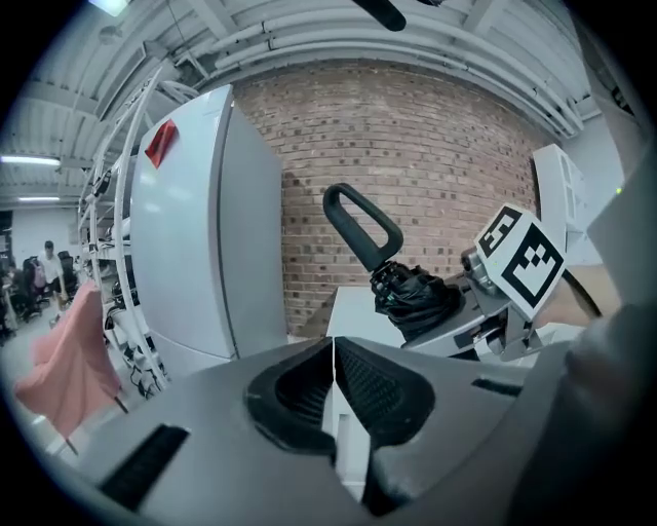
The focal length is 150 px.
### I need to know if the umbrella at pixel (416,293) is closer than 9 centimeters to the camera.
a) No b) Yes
a)

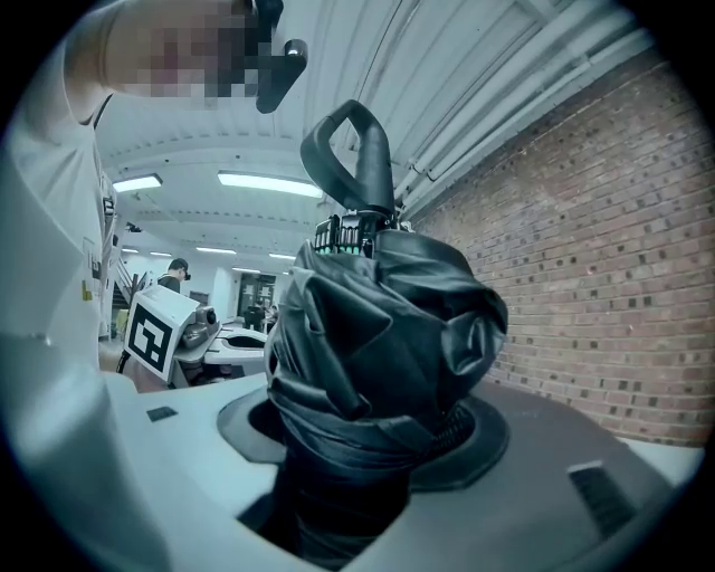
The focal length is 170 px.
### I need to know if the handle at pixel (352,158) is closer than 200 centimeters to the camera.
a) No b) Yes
b)

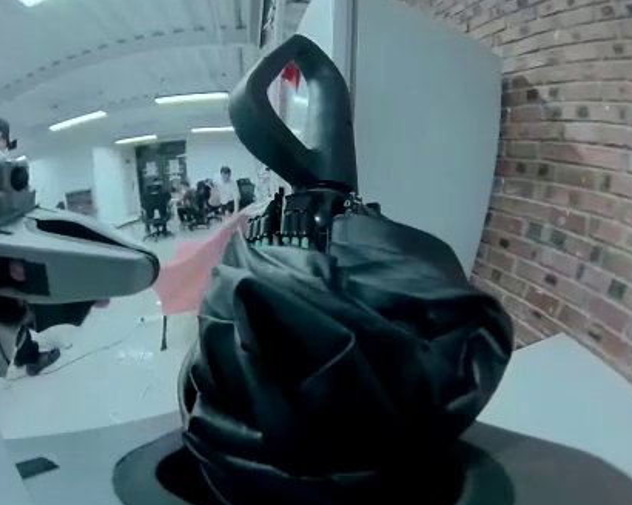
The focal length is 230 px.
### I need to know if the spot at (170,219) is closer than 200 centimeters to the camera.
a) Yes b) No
b)

